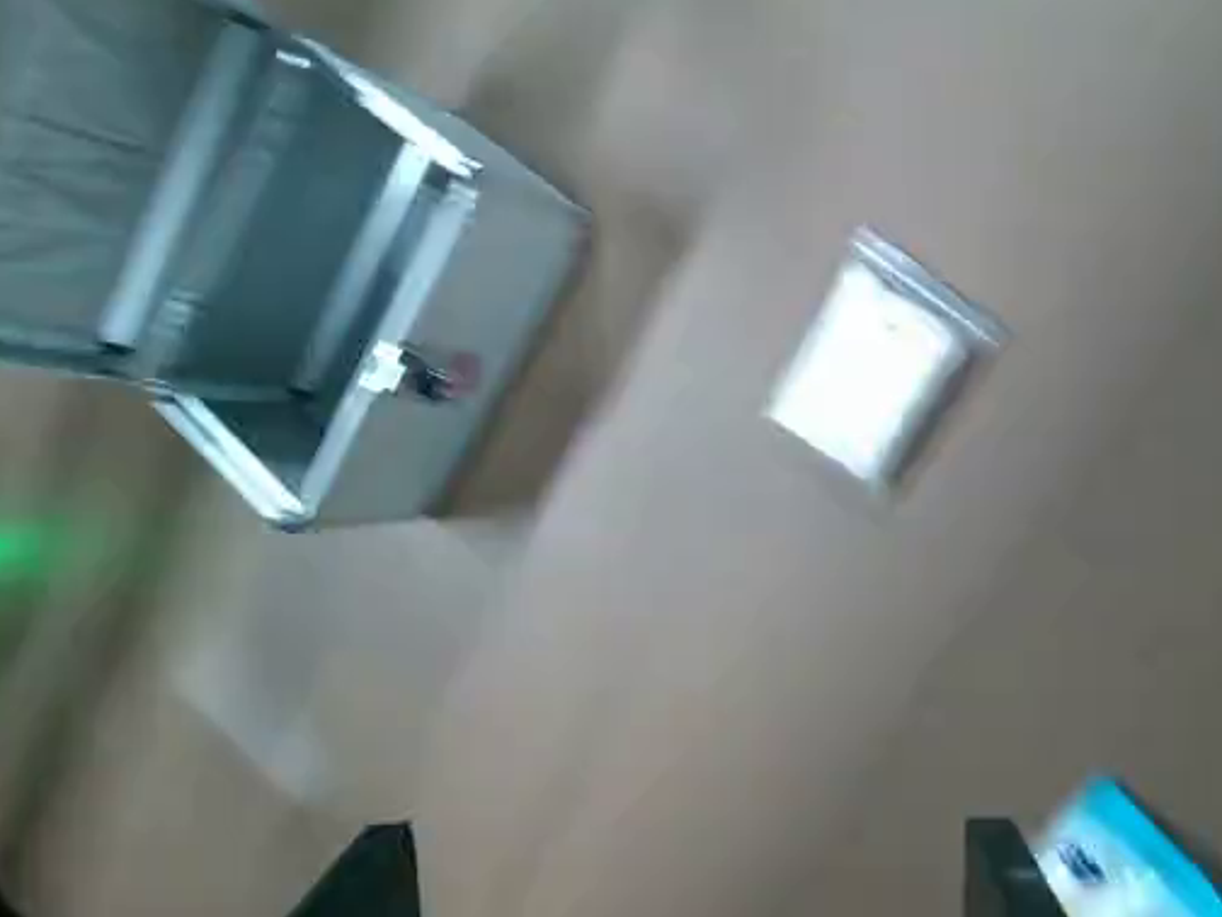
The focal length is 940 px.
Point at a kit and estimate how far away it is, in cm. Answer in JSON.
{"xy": [311, 340], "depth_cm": 67.9}
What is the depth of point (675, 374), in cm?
58.6
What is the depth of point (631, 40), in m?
0.59
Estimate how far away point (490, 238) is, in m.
0.53
